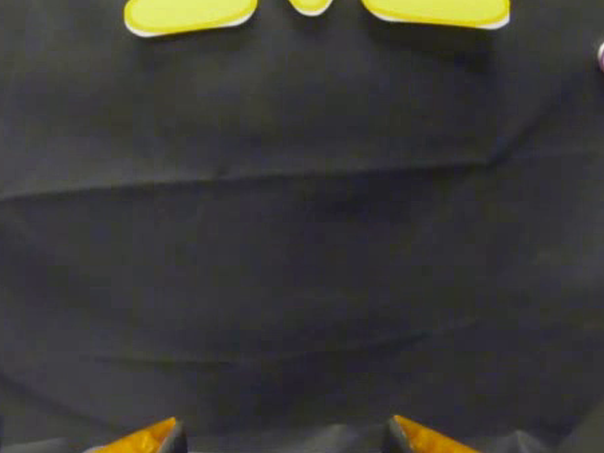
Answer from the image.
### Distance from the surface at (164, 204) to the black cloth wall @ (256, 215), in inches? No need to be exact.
4

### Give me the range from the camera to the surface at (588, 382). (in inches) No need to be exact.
29

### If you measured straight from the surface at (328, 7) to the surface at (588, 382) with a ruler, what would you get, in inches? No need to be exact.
37

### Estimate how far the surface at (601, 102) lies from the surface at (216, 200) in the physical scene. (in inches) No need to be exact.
20

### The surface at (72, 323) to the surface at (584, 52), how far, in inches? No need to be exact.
31

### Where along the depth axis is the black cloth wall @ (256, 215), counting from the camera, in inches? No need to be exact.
18

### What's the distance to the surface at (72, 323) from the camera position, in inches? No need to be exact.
20

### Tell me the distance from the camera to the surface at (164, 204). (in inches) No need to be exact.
18

